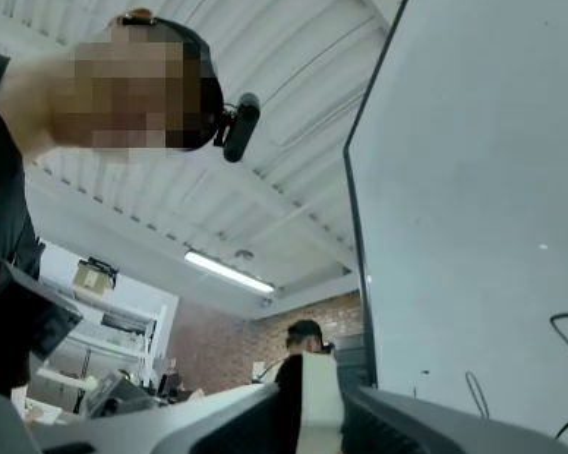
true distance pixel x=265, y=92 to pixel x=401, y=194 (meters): 1.61
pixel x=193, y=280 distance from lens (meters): 3.31
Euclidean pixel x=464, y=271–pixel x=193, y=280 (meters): 3.63
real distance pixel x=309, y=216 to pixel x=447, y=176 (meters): 2.25
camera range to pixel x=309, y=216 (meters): 2.40
